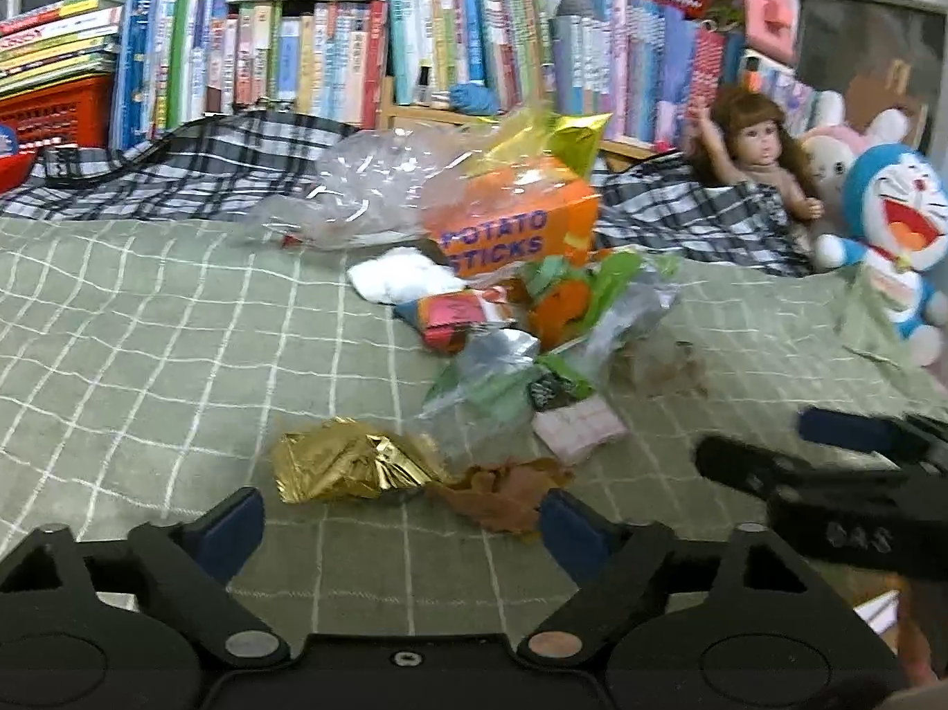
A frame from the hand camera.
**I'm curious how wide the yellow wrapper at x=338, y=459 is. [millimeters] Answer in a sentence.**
The breadth of the yellow wrapper at x=338, y=459 is about 28 mm.

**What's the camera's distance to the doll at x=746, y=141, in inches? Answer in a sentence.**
The distance from the camera to the doll at x=746, y=141 is 20.3 in.

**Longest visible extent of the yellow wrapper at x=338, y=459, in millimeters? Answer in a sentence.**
The true length of the yellow wrapper at x=338, y=459, not its pixel size, is 60 mm.

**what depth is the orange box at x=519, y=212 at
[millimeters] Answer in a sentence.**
The orange box at x=519, y=212 appears at a camera distance of 293 mm.

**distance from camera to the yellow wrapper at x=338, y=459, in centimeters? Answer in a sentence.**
The camera sees the yellow wrapper at x=338, y=459 at a depth of 17.7 cm.

